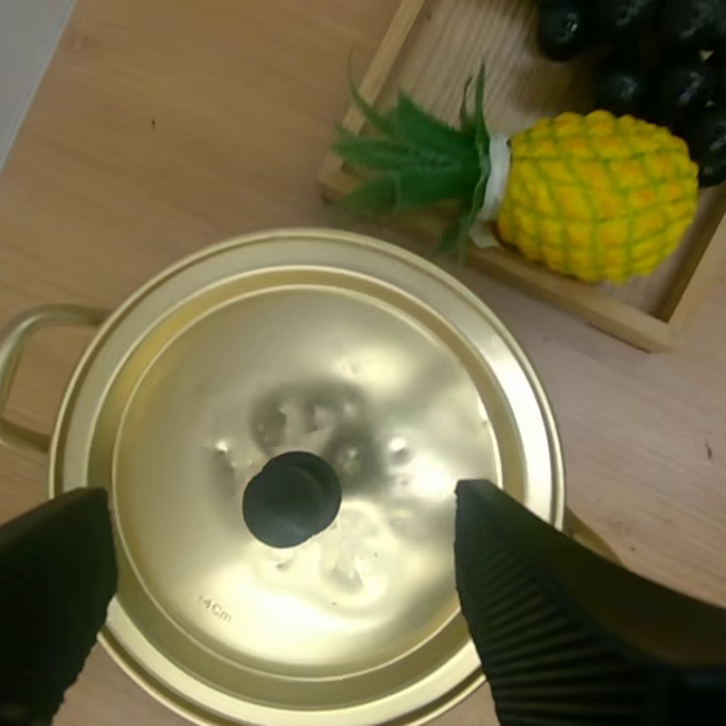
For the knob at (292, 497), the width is 3.2 cm.
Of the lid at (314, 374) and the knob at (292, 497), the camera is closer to the knob.
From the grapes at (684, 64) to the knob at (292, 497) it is 20.2 cm.
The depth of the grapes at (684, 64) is 21.2 cm.
